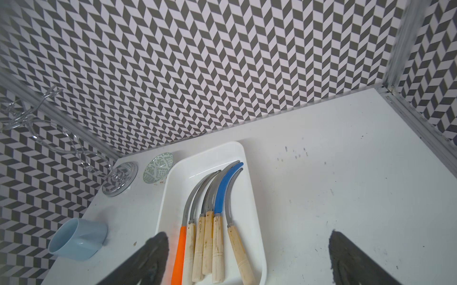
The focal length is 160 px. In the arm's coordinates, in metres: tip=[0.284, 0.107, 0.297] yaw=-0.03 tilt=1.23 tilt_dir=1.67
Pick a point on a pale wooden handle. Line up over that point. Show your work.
Pale wooden handle: at (245, 268)
Where the gripper would land: (293, 283)
Gap right in the image ≈ -0.085 m
Gap up in the image ≈ 0.020 m
Image right, in the arm's axes = (cos(yaw), sin(yaw)) = (cos(-0.03), sin(-0.03)) = (1.000, -0.030)
Image up, in the arm's axes = (-sin(yaw), cos(yaw)) = (0.030, 1.000)
Move = gap right × image right + gap up × image up = -0.085 × (1.000, -0.030) + 0.020 × (0.030, 1.000) = (-0.084, 0.023) m
Target = tip + move = (0.284, 0.107) + (-0.084, 0.023) = (0.200, 0.130) m
Distance to move = √((-0.084)² + 0.023²) = 0.087 m
Lined up before the move (within 0.02 m)? 0.087 ≥ 0.02, so no
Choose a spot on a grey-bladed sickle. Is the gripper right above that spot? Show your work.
Grey-bladed sickle: at (237, 173)
Where the gripper would land: (293, 283)
Gap right in the image ≈ -0.111 m
Gap up in the image ≈ 0.245 m
Image right, in the arm's axes = (cos(yaw), sin(yaw)) = (cos(-0.03), sin(-0.03)) = (1.000, -0.030)
Image up, in the arm's axes = (-sin(yaw), cos(yaw)) = (0.030, 1.000)
Move = gap right × image right + gap up × image up = -0.111 × (1.000, -0.030) + 0.245 × (0.030, 1.000) = (-0.104, 0.248) m
Target = tip + move = (0.284, 0.107) + (-0.104, 0.248) = (0.180, 0.355) m
Distance to move = √((-0.104)² + 0.248²) = 0.269 m
Lined up (within 0.02 m)? 0.269 ≥ 0.02, so no
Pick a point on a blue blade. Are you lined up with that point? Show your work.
Blue blade: at (224, 182)
Where the gripper would land: (293, 283)
Gap right in the image ≈ -0.149 m
Gap up in the image ≈ 0.222 m
Image right, in the arm's axes = (cos(yaw), sin(yaw)) = (cos(-0.03), sin(-0.03)) = (1.000, -0.030)
Image up, in the arm's axes = (-sin(yaw), cos(yaw)) = (0.030, 1.000)
Move = gap right × image right + gap up × image up = -0.149 × (1.000, -0.030) + 0.222 × (0.030, 1.000) = (-0.142, 0.226) m
Target = tip + move = (0.284, 0.107) + (-0.142, 0.226) = (0.142, 0.333) m
Distance to move = √((-0.142)² + 0.226²) = 0.267 m
Lined up (within 0.02 m)? 0.267 ≥ 0.02, so no
